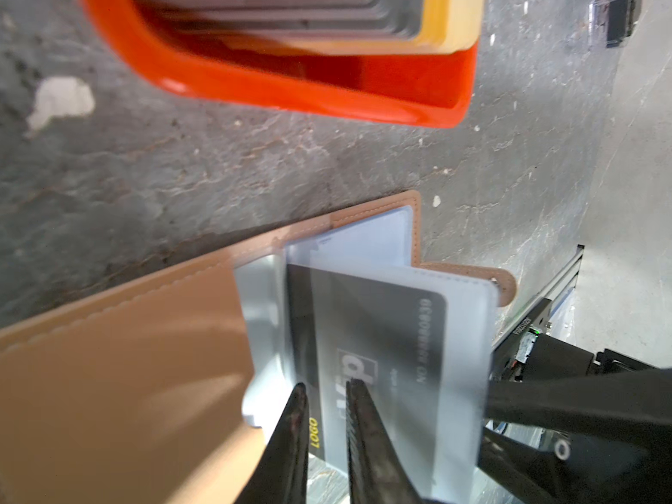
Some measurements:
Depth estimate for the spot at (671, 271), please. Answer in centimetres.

46.6 centimetres

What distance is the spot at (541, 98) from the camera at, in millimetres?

242 millimetres

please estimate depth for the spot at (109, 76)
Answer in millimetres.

63 millimetres

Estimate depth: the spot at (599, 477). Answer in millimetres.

95 millimetres

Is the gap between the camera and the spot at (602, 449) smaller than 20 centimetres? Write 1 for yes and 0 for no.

1

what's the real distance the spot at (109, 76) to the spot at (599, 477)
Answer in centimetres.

17.2 centimetres

